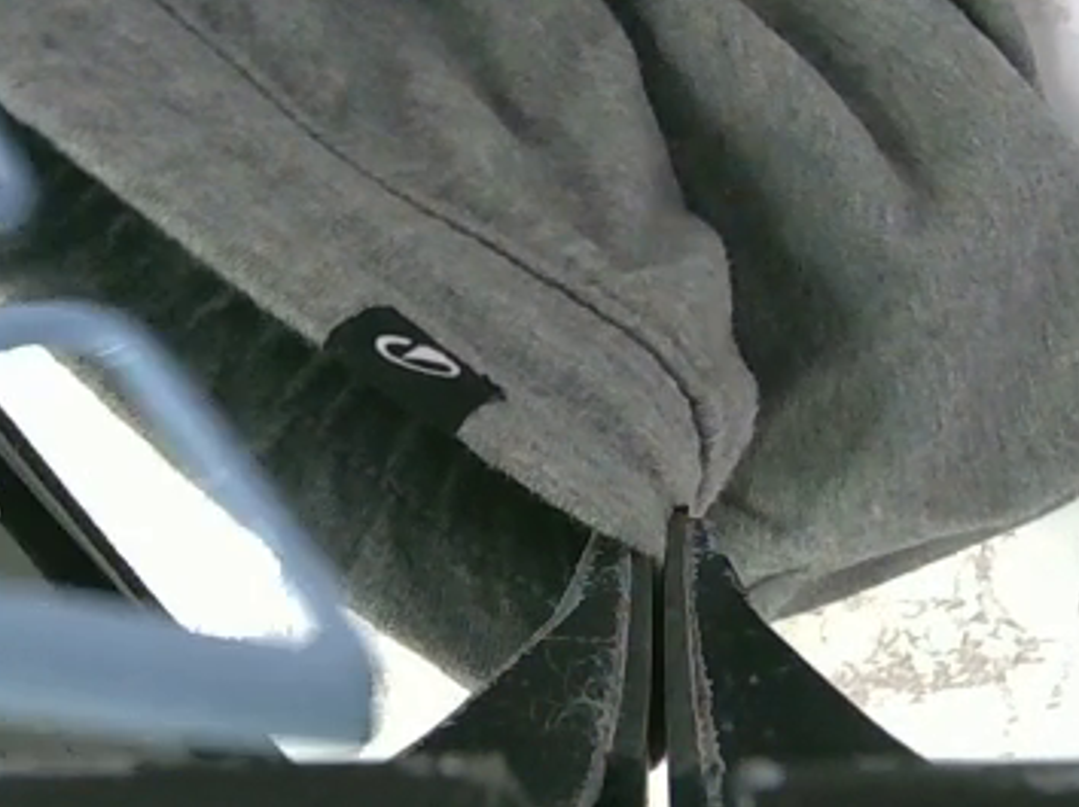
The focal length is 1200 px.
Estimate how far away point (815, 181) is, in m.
0.21
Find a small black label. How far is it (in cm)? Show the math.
Pixel: (373, 342)
Edges: (347, 320), (470, 410)
Apparent size = sqrt((470 - 347)^2 + (410 - 320)^2) = 152 px
Actual size: about 1.8 cm
Distance from the camera = focal length * actual size / apparent size = 1200 * 1.8 / 152 = 14.2 cm
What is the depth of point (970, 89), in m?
0.21
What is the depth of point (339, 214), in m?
0.14
